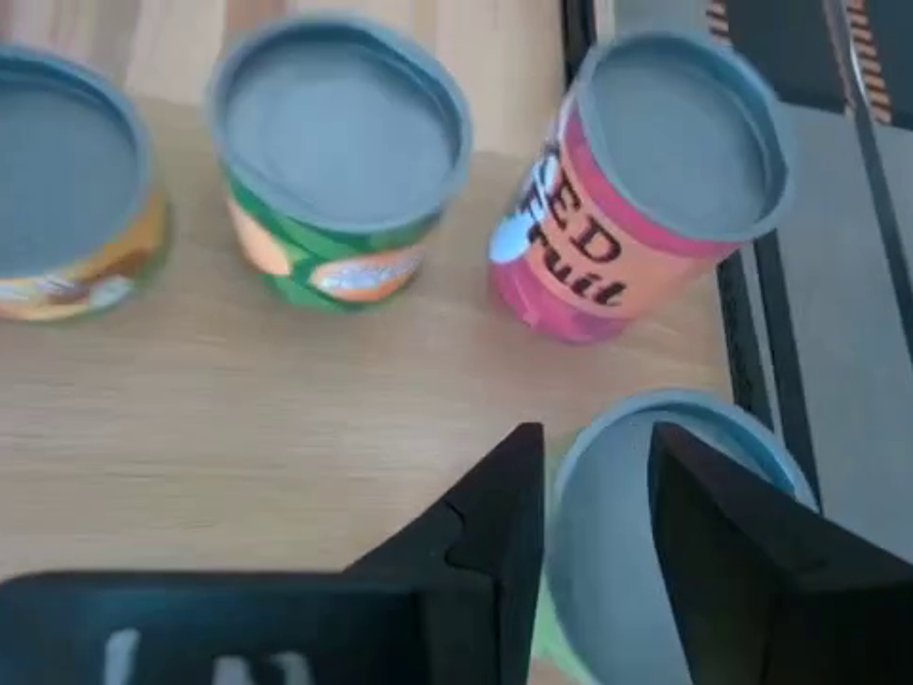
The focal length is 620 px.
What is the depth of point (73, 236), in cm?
14.6
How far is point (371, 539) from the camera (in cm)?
18.1
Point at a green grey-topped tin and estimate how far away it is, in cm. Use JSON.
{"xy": [337, 107], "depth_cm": 15.2}
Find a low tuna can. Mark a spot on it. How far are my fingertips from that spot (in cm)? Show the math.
Where the fingertips would meet: pixel (595, 453), depth ≈ 10.9 cm
Low tuna can: pixel (42, 193), depth ≈ 14.6 cm
Ahead = object depth - fingertip depth = 14.6 - 10.9 = 3.7 cm
Right of the fingertips ≈ -12.9 cm
Down from the fingertips ≈ -5.6 cm
Total distance = √(ahead² + right² + down²) = √(3.7² + (-12.9)² + (-5.6)²) = 14.5 cm
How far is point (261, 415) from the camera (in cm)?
18.0
